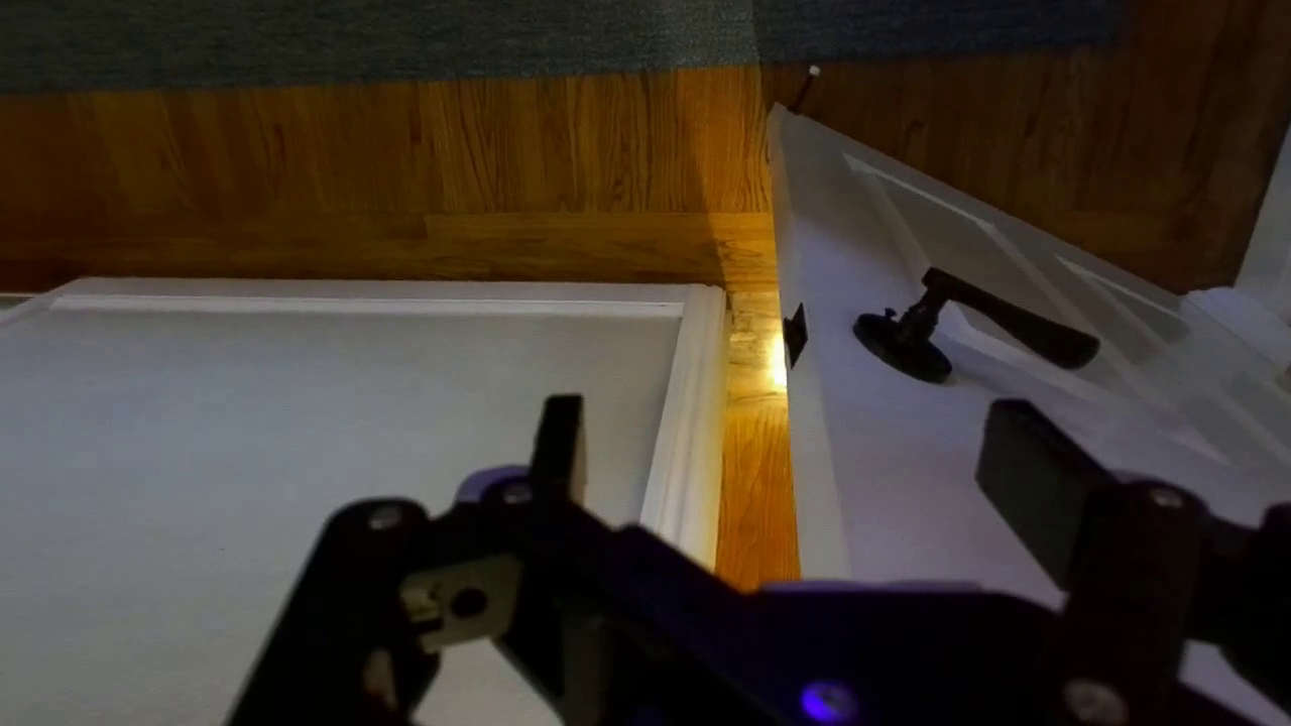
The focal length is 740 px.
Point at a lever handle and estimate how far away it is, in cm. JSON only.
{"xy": [1055, 341], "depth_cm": 44.9}
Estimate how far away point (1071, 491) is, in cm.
12.8
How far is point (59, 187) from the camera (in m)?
1.599
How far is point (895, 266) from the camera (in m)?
0.629
